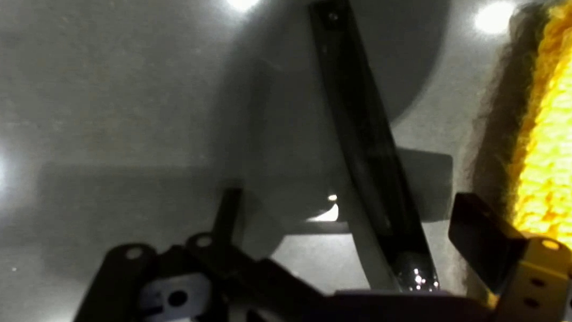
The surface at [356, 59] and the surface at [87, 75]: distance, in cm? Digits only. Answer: 10.2
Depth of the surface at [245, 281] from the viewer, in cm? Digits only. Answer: 9.0
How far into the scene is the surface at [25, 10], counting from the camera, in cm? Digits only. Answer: 13.7
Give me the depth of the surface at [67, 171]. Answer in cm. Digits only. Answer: 14.8
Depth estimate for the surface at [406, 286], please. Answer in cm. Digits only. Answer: 15.8
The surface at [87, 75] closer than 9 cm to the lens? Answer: nope
